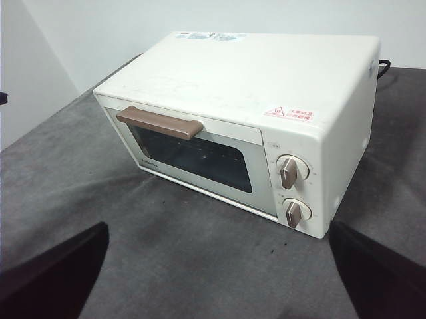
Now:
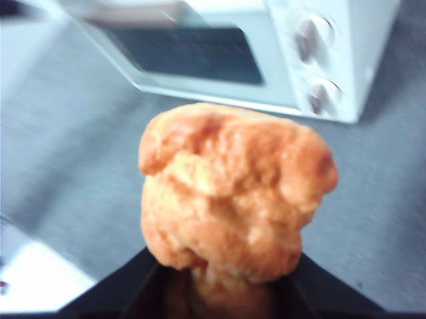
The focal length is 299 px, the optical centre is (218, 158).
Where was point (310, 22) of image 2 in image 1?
[292, 160]
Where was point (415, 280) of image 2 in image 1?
out of view
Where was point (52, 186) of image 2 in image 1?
[34, 245]
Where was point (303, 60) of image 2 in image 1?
[283, 185]
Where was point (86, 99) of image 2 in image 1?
[88, 167]
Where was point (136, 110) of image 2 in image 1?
[133, 187]
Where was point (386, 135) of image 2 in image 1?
hidden
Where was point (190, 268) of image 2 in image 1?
moved
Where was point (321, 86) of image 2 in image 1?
[295, 204]
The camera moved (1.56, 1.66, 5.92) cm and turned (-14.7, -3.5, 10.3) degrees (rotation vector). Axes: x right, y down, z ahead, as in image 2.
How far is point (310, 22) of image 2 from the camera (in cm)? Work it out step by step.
Same point in image 1: (292, 160)
Lens distortion: small
Corrected for the turn = (292, 160) rotated by (14.7, 3.5, -10.3) degrees = (307, 65)
Disparity in y = 65 - 22 = 43 px
Pixels from centre = 65 - 158 = -93 px
Depth = (focal length × move down - pixels from centre × move ahead) / disparity = (299 × 1.66 - (-93) × 5.92) / 43 = (496.34 - (-550.56)) / 43 = 1046.9 / 43 = 24.3 cm
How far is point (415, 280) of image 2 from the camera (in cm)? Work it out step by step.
Same point in image 1: out of view, so can't triangulate
Estimated depth ≈ 27.0 cm
